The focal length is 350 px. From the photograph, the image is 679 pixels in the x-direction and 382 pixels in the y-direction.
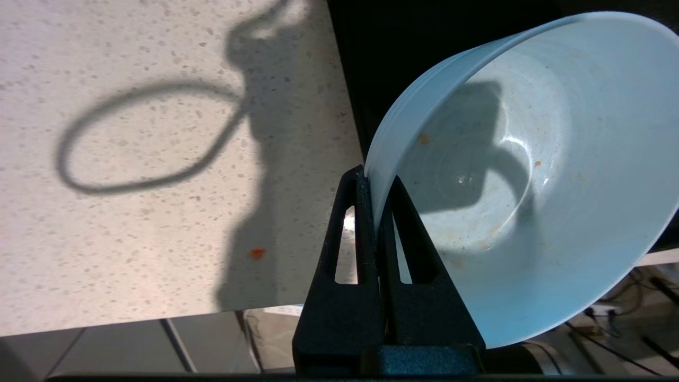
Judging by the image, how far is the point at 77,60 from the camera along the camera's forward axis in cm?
18.7

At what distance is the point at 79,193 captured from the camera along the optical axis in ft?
0.736

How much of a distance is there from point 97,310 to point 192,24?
0.777ft

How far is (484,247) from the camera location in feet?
0.675

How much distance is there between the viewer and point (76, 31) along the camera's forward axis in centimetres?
18.0

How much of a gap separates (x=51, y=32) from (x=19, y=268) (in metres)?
0.179

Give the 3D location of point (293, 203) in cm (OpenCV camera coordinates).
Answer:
(-3.3, 0.5, 23.3)

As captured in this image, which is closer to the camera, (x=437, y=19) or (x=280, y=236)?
(x=437, y=19)

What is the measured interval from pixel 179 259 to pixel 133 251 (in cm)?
3.3

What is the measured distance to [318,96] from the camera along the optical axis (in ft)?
0.659

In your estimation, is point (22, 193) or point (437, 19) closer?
point (437, 19)

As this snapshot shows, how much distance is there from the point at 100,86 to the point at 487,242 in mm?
245

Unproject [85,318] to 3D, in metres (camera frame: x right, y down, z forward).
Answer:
(-0.210, 0.099, 0.276)

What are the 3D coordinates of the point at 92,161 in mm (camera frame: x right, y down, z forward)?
(-159, -23, 215)

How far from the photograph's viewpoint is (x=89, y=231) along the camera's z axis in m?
0.238

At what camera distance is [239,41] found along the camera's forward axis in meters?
0.186

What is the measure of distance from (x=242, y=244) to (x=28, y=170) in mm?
142

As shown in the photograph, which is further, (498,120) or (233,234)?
(233,234)

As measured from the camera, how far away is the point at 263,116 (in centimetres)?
20.5

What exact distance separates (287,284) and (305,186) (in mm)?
86

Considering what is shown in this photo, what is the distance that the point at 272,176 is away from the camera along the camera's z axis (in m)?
0.224
